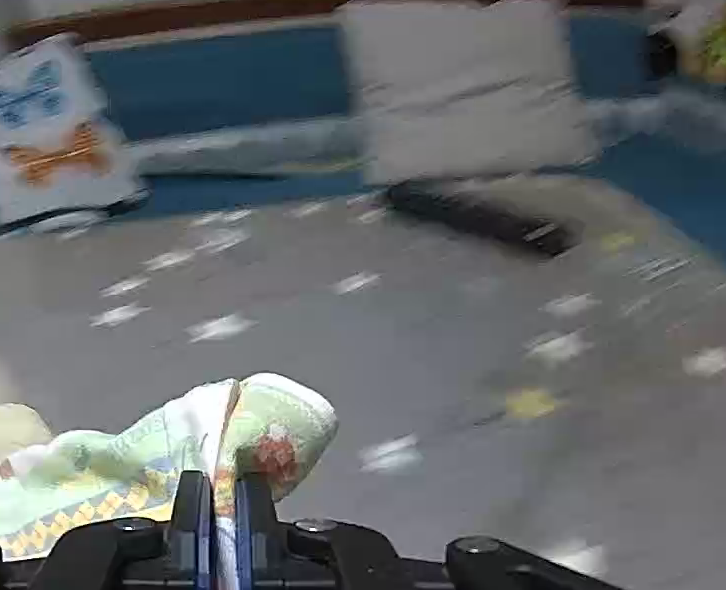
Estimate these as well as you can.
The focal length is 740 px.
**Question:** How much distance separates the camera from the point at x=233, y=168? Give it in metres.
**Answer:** I'd say 1.84 m.

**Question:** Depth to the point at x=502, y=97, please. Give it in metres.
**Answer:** It's 1.77 m away.

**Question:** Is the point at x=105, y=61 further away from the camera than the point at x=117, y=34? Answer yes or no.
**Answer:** No

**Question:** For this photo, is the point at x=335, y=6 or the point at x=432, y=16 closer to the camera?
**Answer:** The point at x=432, y=16, I think.

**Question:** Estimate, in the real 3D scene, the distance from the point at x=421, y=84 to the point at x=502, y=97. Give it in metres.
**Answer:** The distance is about 0.20 m.

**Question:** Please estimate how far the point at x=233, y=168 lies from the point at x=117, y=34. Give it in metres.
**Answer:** That's roughly 0.61 m.

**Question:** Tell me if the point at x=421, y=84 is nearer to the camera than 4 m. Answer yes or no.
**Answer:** Yes

